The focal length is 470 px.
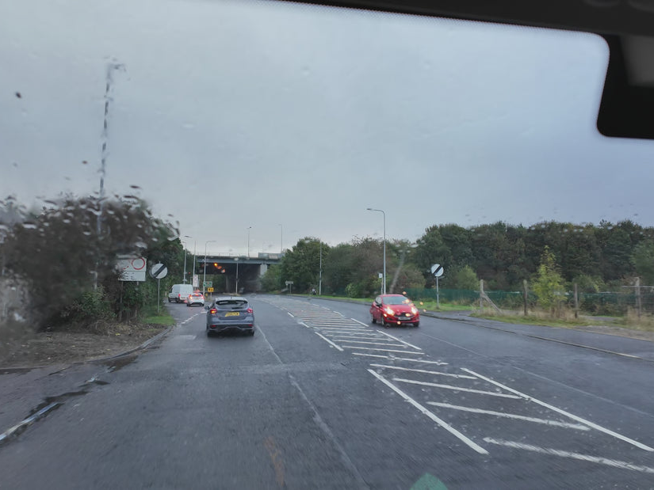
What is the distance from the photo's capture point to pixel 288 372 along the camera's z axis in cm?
970

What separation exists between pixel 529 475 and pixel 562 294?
22.2 m

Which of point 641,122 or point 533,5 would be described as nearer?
point 533,5

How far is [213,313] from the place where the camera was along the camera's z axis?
17.4 metres

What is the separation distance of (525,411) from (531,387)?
1830mm

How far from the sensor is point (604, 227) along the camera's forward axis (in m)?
50.7

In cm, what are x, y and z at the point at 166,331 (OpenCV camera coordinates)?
(-648, 348, 1859)

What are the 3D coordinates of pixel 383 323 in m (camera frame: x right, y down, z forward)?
(2.44, 3.41, 20.26)

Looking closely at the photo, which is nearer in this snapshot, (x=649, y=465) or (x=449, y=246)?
(x=649, y=465)

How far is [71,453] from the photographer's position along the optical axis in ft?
15.7

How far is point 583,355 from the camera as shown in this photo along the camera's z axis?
12.1 meters

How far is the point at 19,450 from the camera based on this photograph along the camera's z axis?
488 cm

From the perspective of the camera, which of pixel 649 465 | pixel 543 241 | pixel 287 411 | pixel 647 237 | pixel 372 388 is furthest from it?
pixel 543 241

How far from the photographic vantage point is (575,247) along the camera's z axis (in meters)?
50.6

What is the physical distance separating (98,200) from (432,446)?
32.0 feet

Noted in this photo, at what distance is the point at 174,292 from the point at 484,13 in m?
52.9

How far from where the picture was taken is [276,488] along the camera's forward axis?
12.8ft

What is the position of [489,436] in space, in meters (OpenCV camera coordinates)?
(1.86, 2.20, 5.36)

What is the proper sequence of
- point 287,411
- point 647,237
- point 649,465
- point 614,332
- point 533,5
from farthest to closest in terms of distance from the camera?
point 647,237
point 614,332
point 287,411
point 649,465
point 533,5

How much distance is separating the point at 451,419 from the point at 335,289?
6417cm

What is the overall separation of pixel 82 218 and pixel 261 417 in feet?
24.7

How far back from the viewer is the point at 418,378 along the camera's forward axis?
29.1ft

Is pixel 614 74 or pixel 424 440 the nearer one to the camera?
pixel 614 74
